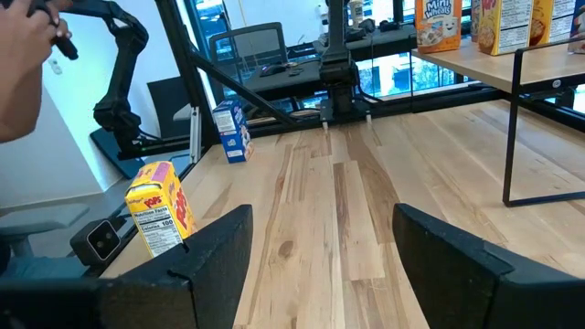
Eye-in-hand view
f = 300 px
Query: Check whether the shelf board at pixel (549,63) sits less than 870mm away from the jaw tips. Format: JSON
Result: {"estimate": true}
